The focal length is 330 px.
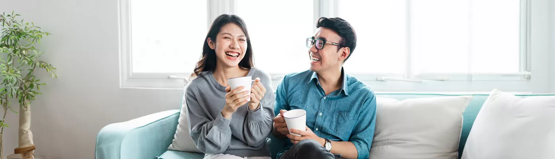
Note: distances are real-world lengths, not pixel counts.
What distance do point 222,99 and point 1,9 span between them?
8.24 ft

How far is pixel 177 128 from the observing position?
1.79 meters

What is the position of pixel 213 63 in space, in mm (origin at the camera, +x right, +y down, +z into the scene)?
(-292, -75, 1503)

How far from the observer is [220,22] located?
1399mm

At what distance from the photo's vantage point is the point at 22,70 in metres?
2.68

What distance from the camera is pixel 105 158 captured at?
4.39ft

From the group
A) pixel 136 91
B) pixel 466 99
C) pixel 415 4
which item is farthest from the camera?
pixel 136 91

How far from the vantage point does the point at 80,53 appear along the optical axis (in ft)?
8.63

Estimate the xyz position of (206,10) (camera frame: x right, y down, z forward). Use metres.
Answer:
(-0.53, -0.52, 2.49)

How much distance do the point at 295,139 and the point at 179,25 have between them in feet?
5.44

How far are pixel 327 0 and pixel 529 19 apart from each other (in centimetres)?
118

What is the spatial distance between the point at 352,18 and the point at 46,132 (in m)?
2.66

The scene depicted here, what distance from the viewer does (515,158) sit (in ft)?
3.63

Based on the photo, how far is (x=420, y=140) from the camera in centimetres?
139

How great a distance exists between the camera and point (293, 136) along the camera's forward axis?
1.26m

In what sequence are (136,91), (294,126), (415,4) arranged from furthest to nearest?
(136,91)
(415,4)
(294,126)

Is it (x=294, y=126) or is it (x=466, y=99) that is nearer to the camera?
(x=294, y=126)

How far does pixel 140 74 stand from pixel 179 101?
0.44 m

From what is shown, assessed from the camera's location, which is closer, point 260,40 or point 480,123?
point 480,123

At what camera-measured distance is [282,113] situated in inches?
52.9

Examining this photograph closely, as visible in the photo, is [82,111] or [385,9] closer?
[385,9]

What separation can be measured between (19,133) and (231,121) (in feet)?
6.97

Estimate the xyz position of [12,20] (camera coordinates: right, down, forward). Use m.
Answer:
(-2.09, -0.46, 2.62)
